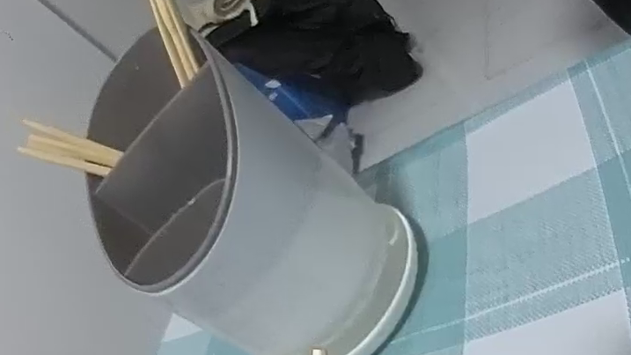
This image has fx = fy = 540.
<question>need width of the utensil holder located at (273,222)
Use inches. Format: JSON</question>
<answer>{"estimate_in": 3.9}</answer>
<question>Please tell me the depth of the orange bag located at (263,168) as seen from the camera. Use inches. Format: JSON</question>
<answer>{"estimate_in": null}</answer>
